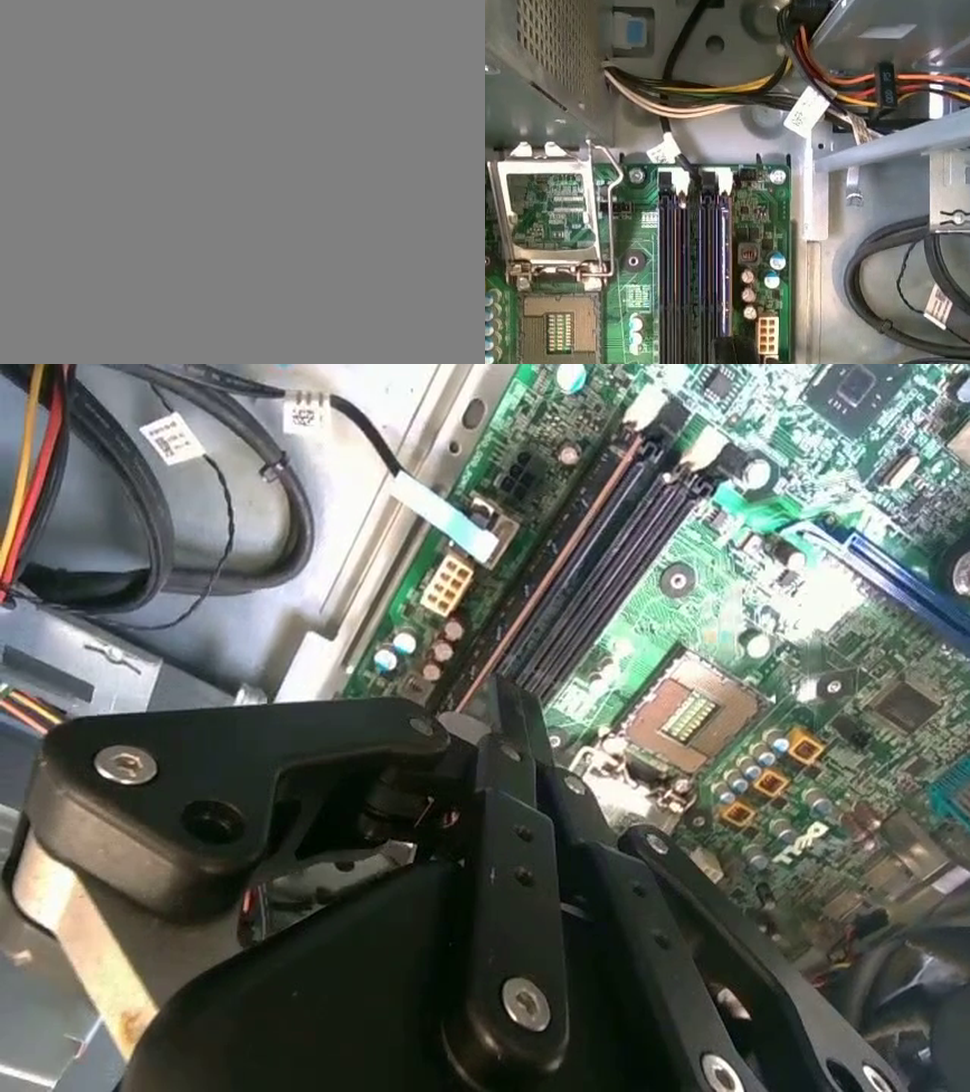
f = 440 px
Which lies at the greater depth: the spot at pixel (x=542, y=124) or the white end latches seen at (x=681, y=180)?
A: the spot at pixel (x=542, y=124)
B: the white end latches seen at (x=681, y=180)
B

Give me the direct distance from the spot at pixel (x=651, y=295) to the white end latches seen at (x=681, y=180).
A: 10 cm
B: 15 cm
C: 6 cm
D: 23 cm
C

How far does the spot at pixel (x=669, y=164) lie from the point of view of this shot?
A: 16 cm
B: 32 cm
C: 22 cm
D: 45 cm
C

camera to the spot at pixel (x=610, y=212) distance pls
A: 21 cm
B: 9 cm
A

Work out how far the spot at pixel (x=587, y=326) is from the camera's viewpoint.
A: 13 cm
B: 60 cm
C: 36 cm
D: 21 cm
D

